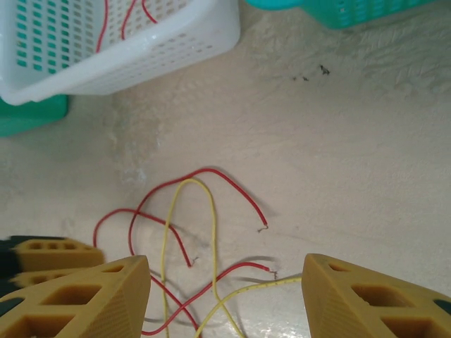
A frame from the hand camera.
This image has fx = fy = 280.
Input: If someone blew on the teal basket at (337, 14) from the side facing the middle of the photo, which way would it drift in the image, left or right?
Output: Right
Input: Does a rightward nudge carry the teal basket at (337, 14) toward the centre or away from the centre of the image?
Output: Away from the centre
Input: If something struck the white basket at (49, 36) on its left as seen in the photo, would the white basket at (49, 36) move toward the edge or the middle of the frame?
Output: The middle
